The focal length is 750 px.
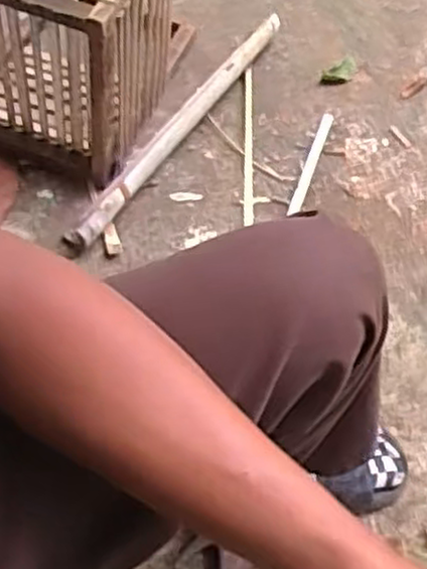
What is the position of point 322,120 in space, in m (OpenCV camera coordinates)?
(0.174, -0.263, 1.176)

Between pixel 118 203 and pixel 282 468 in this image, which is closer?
pixel 282 468

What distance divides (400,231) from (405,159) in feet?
0.415

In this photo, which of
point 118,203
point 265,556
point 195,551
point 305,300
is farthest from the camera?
point 118,203

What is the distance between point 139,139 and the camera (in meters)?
1.154

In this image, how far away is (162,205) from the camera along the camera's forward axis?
1096 mm

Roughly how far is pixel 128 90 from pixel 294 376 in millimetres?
671

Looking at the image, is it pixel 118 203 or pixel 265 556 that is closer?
pixel 265 556

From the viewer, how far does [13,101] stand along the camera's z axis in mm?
1139

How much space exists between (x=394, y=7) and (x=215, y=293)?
1.065 meters

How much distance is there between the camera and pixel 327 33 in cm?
127.0

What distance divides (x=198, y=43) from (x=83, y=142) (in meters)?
0.301

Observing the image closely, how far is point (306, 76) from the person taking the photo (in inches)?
48.20

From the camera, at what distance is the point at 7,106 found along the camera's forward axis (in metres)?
1.140

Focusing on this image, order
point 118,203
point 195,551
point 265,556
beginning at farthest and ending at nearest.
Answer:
point 118,203 > point 195,551 > point 265,556

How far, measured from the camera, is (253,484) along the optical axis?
0.381 metres

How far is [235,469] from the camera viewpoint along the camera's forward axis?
1.254 feet

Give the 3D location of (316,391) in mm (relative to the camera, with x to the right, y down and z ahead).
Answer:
(62, 62, 467)

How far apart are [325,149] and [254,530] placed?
33.87 inches

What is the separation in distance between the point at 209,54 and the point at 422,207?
0.438 metres

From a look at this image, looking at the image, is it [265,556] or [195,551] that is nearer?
[265,556]

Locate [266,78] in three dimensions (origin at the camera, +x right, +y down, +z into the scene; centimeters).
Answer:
(8.9, -34.5, 121.8)

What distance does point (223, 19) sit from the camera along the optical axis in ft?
4.211
